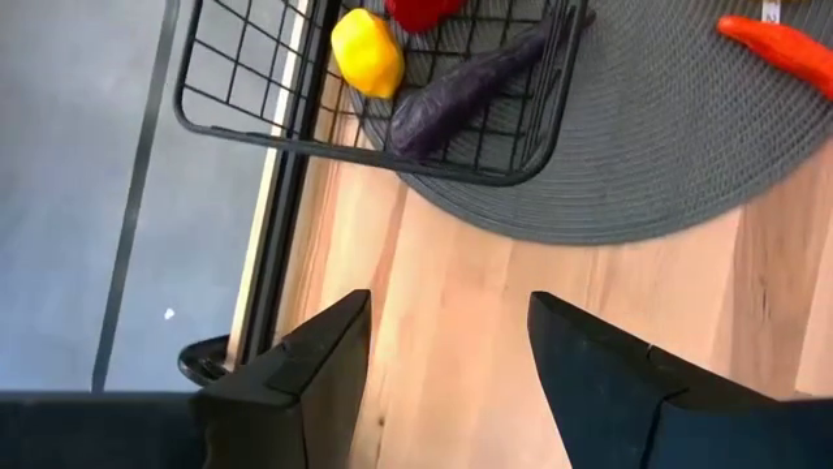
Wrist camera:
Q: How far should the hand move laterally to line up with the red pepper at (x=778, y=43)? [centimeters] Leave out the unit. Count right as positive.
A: +20.4
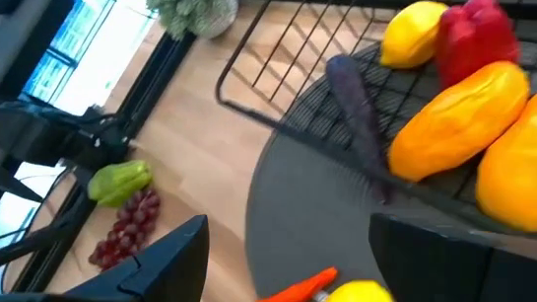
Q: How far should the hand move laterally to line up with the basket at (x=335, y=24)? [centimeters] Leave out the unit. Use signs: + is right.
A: +8.5
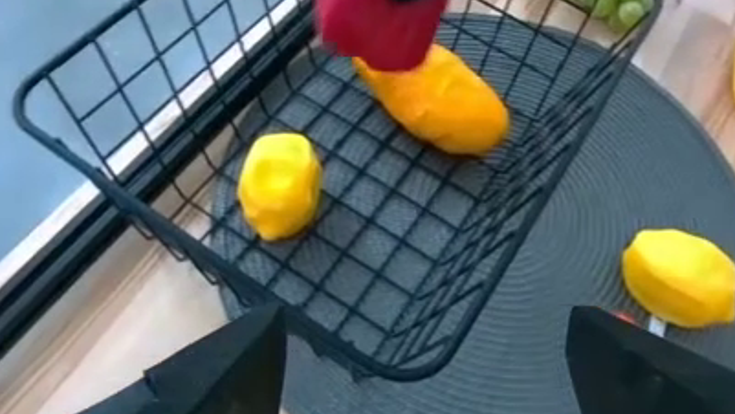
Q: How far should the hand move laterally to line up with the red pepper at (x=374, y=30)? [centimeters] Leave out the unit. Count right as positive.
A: -1.5
